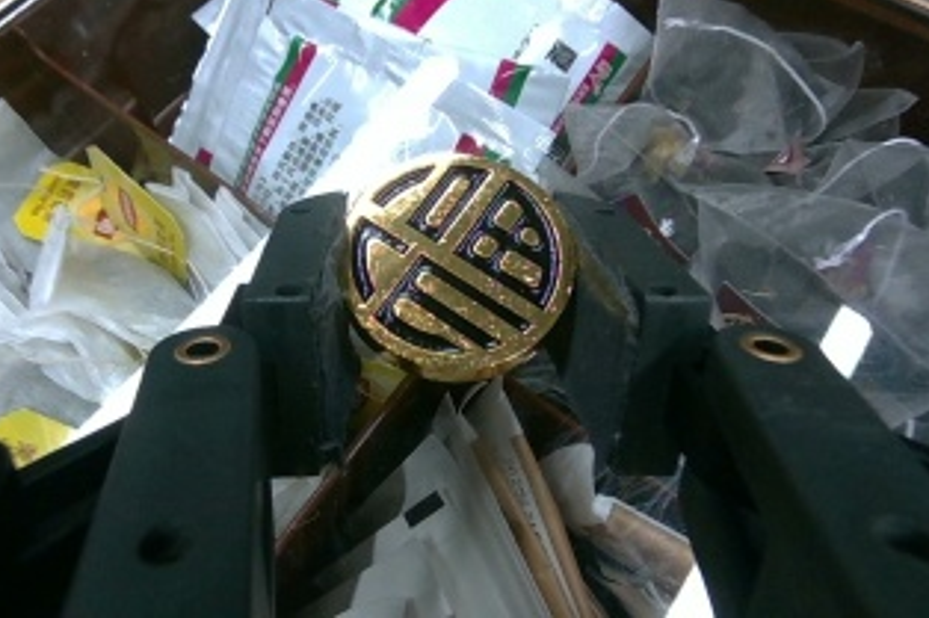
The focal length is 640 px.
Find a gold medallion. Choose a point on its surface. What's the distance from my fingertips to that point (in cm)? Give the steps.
Where the fingertips would meet: at (430, 235), depth ≈ 10.8 cm
Gold medallion: at (460, 261), depth ≈ 9.3 cm
Ahead = object depth - fingertip depth = 9.3 - 10.8 = -1.5 cm
Right of the fingertips ≈ 0.4 cm
Down from the fingertips ≈ 0.4 cm
Distance = sqrt(ahead^2 + right^2 + down^2) = sqrt((-1.5)^2 + 0.4^2 + 0.4^2) = 1.6 cm
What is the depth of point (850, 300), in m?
0.127
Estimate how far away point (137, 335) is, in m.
0.124
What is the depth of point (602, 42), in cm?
17.0
